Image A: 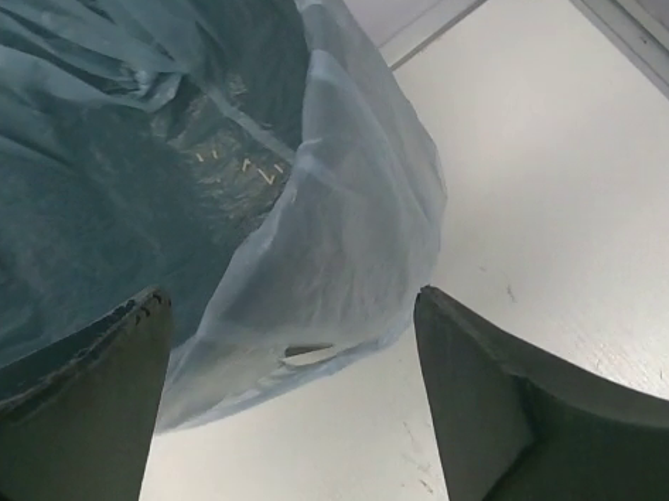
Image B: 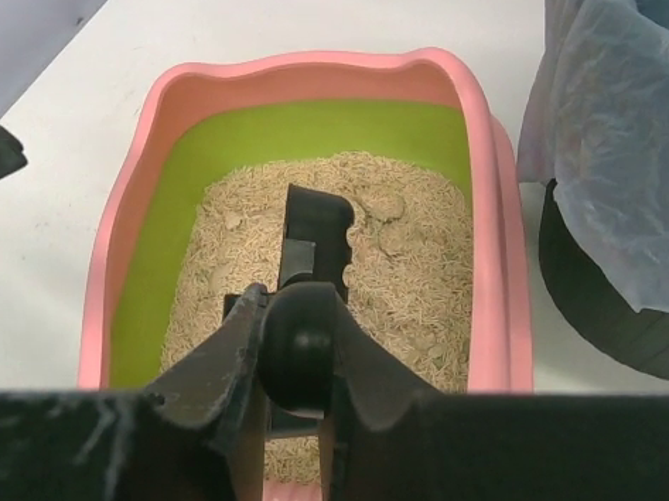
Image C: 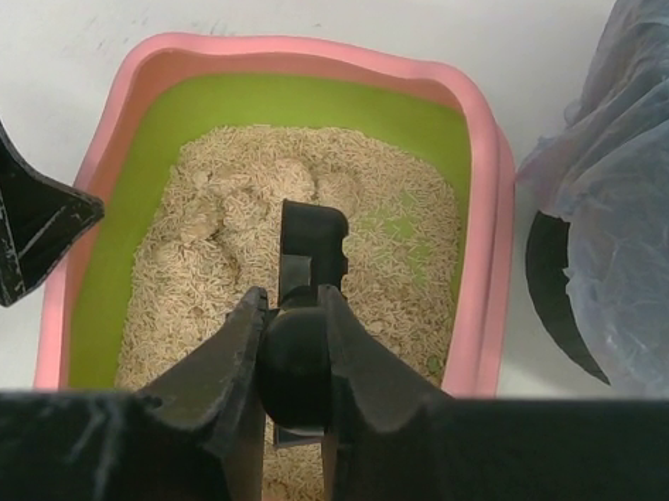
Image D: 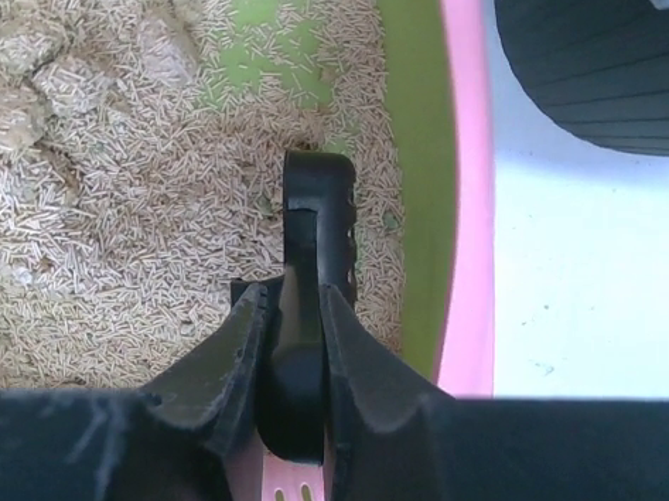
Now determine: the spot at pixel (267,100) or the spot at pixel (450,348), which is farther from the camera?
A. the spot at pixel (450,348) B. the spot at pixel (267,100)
B
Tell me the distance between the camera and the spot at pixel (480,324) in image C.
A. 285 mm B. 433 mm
A
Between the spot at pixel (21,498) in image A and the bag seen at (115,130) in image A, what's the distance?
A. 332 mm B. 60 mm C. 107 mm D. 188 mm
A
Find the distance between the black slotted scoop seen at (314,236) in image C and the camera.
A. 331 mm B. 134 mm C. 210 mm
C
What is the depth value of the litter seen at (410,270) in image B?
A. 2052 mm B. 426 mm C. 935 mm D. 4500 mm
B
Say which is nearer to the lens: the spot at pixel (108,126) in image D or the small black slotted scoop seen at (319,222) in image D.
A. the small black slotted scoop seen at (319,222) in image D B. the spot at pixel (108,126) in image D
A
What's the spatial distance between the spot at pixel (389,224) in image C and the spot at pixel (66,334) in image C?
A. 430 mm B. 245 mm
B
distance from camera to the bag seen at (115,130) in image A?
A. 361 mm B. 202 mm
A
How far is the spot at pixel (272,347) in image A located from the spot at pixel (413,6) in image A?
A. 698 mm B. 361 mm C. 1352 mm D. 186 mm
B
